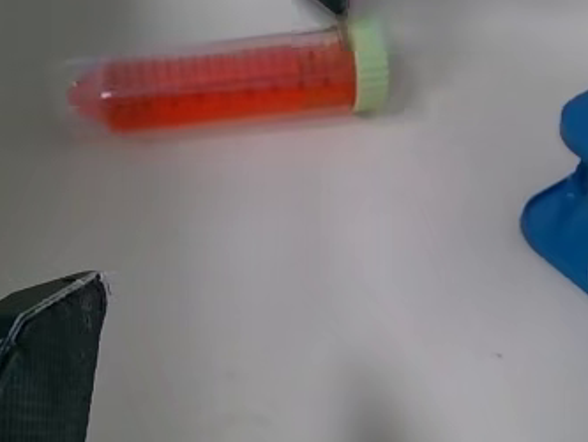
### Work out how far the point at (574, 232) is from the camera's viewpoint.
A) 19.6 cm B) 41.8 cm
A)

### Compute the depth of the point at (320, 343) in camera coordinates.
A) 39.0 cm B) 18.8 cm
B)

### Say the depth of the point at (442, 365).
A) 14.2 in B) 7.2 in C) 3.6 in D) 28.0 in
B)

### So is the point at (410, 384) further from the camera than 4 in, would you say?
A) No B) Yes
B)

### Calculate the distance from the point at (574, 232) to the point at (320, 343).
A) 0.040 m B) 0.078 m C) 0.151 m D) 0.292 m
B)

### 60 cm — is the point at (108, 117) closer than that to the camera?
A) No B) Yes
B)

